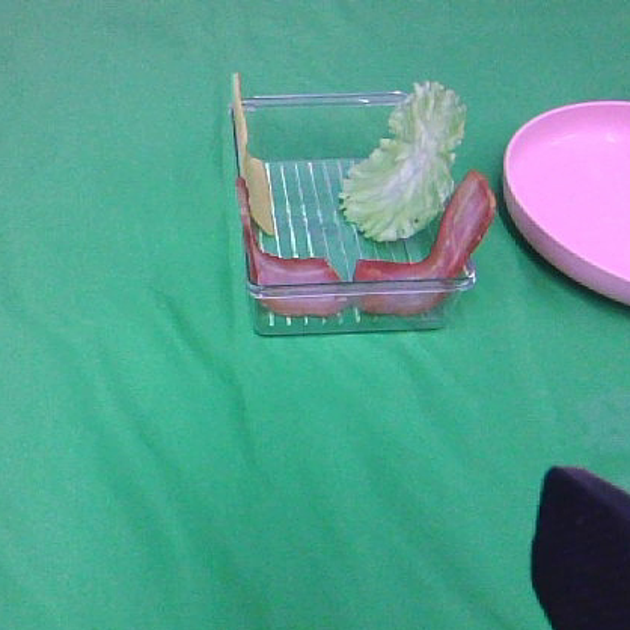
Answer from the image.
Distance from the fingertips to the green lettuce leaf: 0.416 m.
